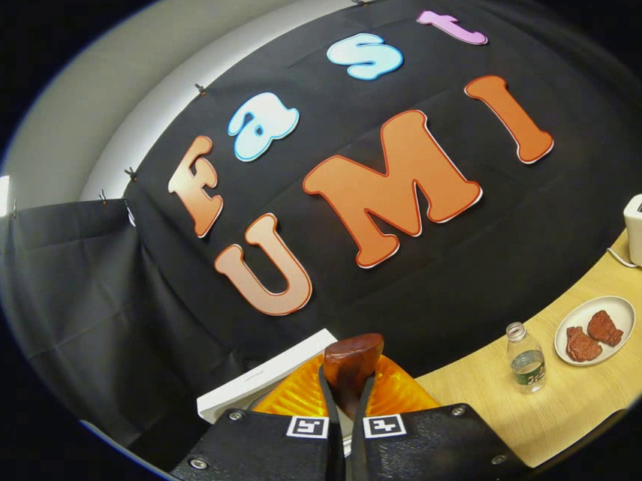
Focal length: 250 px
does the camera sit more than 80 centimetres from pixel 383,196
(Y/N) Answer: N
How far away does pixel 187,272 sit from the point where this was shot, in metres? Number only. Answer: 0.824
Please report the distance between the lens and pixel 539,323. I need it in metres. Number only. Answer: 0.378
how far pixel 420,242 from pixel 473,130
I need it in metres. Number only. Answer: 0.355
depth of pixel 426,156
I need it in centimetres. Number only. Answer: 49.9
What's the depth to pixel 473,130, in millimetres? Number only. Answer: 452
